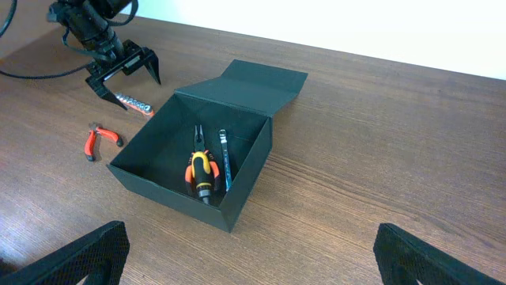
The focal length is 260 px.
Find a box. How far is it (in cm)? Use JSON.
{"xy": [232, 102], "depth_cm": 45.8}
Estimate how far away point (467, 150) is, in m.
0.46
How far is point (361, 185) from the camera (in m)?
0.43
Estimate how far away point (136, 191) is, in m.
0.43
